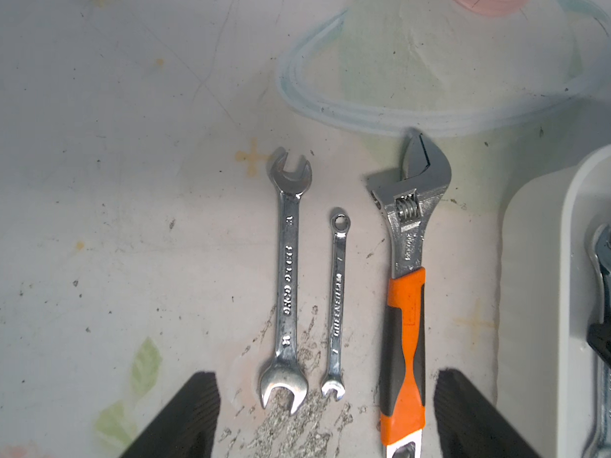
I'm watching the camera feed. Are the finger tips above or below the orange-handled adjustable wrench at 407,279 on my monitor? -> below
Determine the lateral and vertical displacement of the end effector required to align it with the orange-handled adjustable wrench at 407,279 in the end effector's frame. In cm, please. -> right by 5.2 centimeters; down by 6.1 centimeters
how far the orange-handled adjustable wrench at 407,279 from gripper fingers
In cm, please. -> 12.9 centimeters
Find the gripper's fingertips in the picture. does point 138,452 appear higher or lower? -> lower
